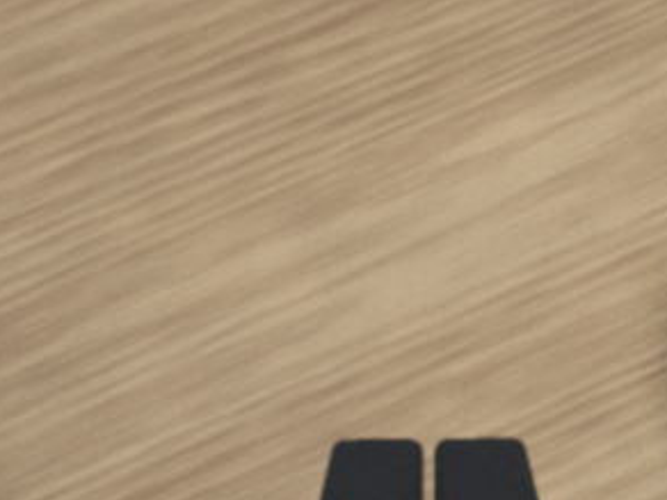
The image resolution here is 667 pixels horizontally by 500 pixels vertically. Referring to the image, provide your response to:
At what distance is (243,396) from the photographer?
28.2 cm

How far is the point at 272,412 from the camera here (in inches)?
11.04

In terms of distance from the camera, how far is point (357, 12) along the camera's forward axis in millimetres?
309

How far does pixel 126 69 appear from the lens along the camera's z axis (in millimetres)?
311
